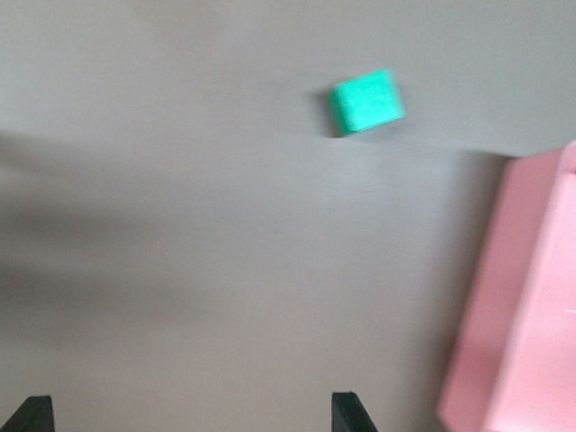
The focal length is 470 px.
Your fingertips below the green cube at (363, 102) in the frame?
yes
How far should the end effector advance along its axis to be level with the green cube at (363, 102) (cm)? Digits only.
30.3
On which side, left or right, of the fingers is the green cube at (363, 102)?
right
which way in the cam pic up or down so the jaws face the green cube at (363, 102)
up
